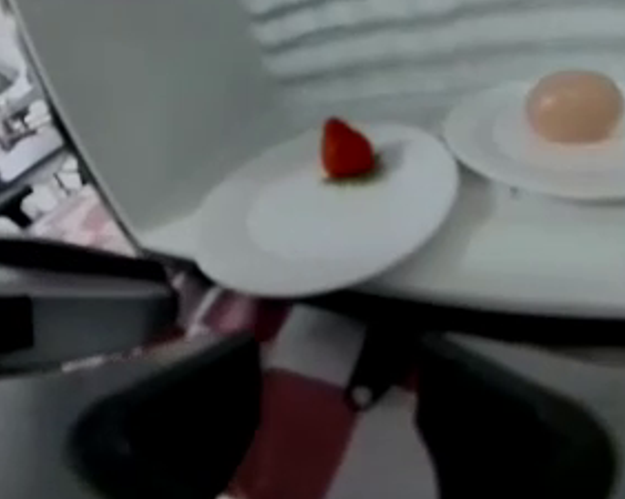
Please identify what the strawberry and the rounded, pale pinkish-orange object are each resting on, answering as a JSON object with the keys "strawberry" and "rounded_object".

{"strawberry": "white plate", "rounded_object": "another white plate"}

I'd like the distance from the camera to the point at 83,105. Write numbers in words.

seven inches

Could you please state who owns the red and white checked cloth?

The photo does not show who owns the cloth, so I cannot tell.

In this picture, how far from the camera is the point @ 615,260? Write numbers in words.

four inches

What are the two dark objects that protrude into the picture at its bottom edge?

The fingers of a gripper

